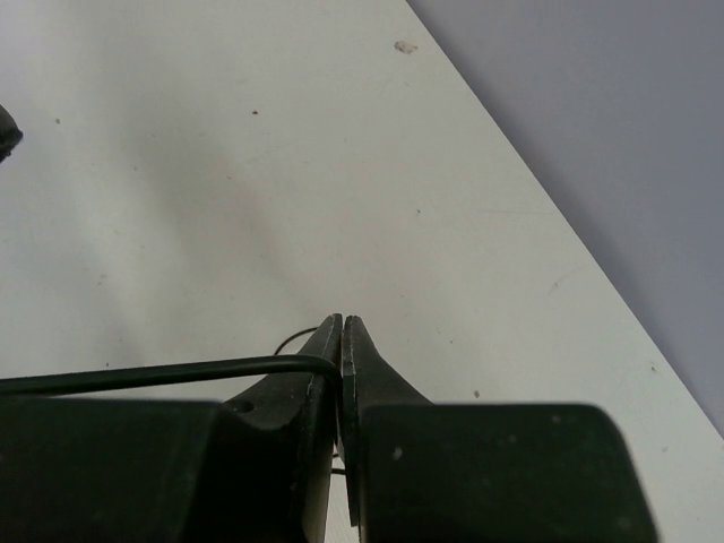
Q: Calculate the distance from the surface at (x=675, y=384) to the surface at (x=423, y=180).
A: 35.4 cm.
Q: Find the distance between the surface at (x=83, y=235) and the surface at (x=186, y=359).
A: 16.5 cm.
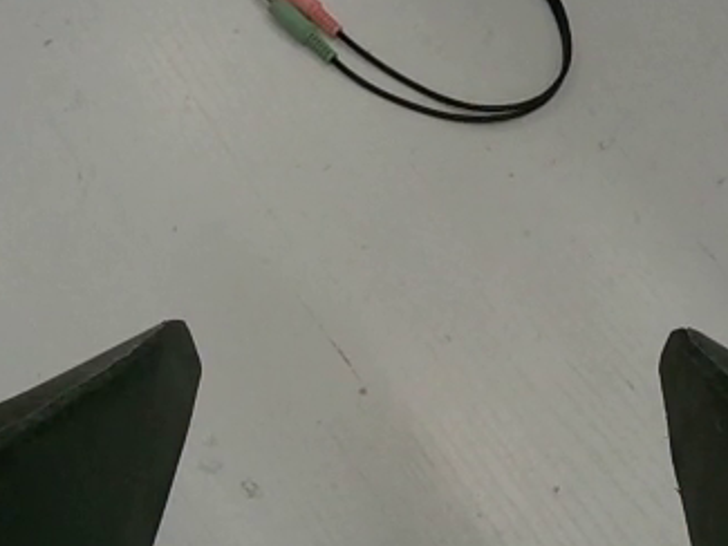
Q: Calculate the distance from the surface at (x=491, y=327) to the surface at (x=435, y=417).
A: 3.7 cm.
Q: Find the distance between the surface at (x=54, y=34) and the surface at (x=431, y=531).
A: 23.6 cm.
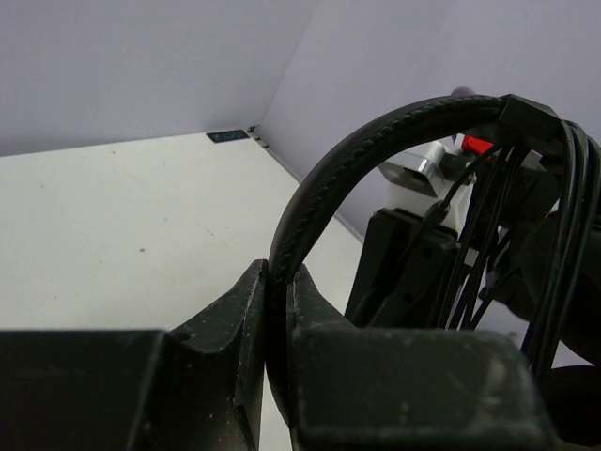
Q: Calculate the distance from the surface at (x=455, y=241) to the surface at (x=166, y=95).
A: 56.5 cm.
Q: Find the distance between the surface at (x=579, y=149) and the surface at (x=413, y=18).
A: 61.6 cm.
